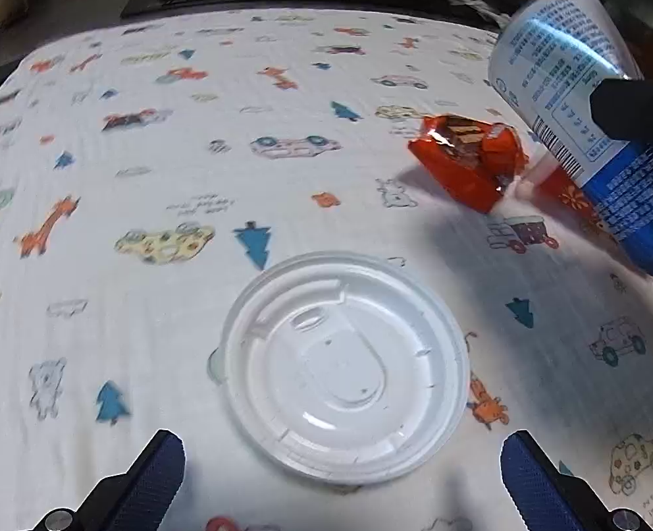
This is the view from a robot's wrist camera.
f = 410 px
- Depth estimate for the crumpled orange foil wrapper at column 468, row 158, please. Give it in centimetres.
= 22.4
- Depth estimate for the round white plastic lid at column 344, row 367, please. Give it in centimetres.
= 16.3
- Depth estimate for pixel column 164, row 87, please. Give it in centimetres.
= 30.9
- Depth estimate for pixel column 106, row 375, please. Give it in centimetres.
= 14.7
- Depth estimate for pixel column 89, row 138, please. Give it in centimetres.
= 25.5
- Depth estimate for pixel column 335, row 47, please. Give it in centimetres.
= 39.8
